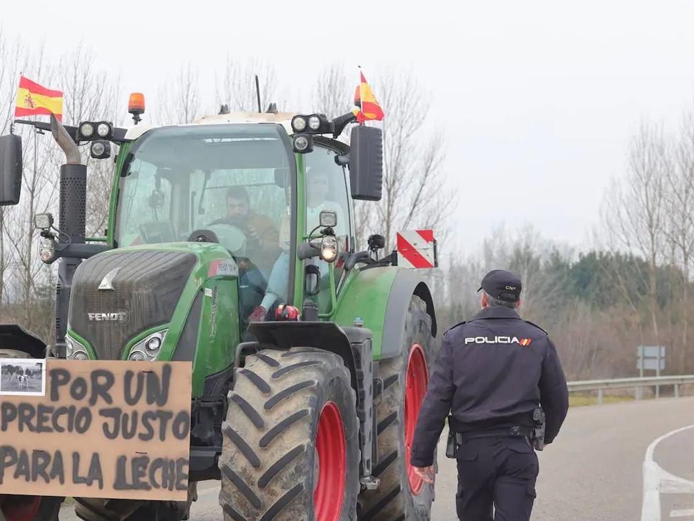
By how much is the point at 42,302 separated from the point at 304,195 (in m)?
14.5

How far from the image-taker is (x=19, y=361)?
6.16 meters

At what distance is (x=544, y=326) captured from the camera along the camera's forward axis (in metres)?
57.1

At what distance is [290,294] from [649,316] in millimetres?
48131

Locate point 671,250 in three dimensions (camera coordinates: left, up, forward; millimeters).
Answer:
(-14245, 454, 48588)

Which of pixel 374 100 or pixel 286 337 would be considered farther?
pixel 374 100

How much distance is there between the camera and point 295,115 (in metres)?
7.74

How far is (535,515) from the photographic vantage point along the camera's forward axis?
963cm

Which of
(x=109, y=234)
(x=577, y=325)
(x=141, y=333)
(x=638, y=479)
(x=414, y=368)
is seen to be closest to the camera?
(x=141, y=333)

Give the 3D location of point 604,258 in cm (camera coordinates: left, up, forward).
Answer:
(-1477, 12, 6345)

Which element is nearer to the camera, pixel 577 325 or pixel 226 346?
pixel 226 346

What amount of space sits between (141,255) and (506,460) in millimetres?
2532

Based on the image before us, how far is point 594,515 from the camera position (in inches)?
381

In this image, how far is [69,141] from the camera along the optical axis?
303 inches

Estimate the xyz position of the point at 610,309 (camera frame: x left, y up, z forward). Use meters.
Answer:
(-14.06, -2.59, 58.93)

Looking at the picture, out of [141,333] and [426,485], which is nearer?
[141,333]

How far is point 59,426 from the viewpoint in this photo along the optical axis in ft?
20.0

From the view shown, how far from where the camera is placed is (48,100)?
8492 mm

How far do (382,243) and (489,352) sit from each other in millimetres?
3490

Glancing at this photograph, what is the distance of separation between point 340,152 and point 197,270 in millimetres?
2293

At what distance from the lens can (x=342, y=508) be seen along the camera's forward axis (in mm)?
6653

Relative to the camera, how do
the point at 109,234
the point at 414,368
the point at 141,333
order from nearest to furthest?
the point at 141,333, the point at 109,234, the point at 414,368

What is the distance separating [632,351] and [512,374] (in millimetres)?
48233
